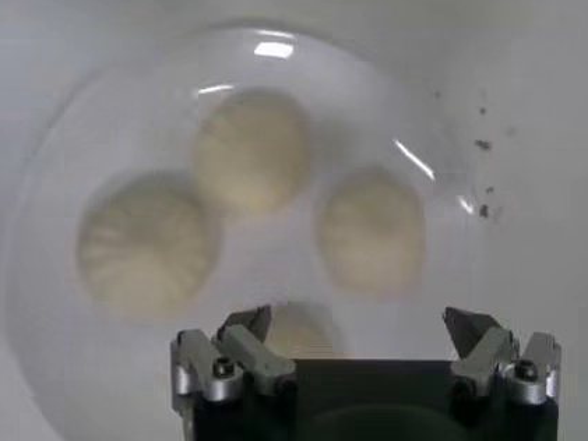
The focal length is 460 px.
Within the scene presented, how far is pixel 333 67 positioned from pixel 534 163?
198 millimetres

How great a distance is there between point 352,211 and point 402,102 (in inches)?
3.58

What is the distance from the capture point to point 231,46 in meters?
0.321

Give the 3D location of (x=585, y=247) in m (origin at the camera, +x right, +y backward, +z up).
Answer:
(0.259, -0.382, -0.024)

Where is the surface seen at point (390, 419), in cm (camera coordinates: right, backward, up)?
(2.8, -13.2, -5.8)

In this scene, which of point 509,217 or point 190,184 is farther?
point 509,217

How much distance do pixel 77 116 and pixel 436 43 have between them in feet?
0.926

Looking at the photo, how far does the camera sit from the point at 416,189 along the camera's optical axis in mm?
349

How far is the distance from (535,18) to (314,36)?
214 millimetres

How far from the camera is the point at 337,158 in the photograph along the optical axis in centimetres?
34.4

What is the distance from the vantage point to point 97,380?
0.300 metres

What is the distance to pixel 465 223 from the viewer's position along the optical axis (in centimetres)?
34.9

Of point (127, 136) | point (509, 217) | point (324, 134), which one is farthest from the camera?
point (509, 217)

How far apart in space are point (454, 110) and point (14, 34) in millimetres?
329

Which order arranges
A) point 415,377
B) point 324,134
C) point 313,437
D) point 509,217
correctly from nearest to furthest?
point 313,437, point 415,377, point 324,134, point 509,217

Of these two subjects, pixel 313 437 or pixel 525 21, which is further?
pixel 525 21

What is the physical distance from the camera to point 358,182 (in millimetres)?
346

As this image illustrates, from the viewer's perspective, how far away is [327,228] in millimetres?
340

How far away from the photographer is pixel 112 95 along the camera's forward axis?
1.001 feet

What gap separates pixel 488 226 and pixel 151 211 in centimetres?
26.1

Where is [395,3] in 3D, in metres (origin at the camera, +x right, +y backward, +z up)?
(0.086, -0.374, 0.184)

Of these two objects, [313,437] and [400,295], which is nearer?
[313,437]

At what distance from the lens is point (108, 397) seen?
0.300 metres
